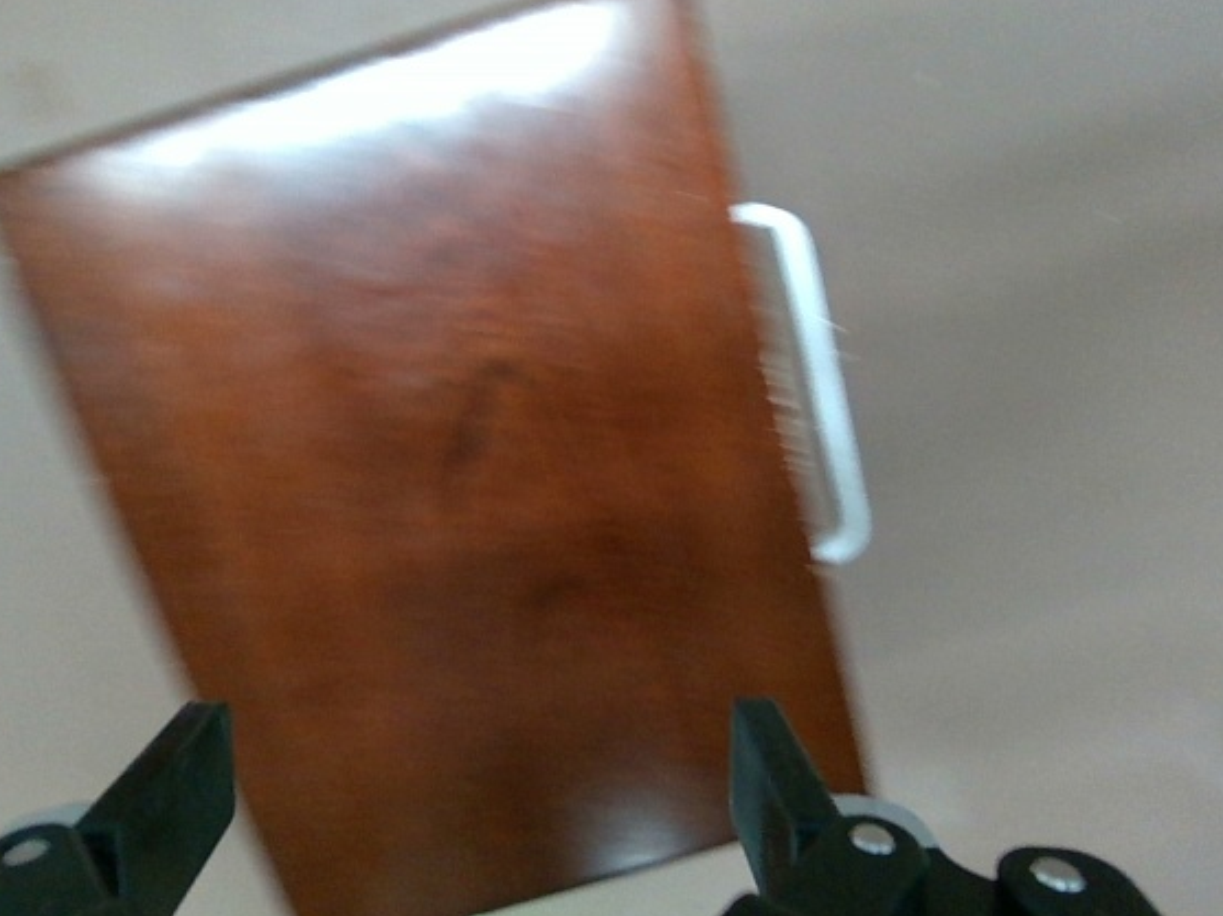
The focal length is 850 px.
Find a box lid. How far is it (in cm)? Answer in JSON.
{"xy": [442, 444], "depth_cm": 31.5}
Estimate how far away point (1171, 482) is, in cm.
55.4
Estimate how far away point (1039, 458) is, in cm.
54.7
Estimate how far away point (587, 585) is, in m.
0.330
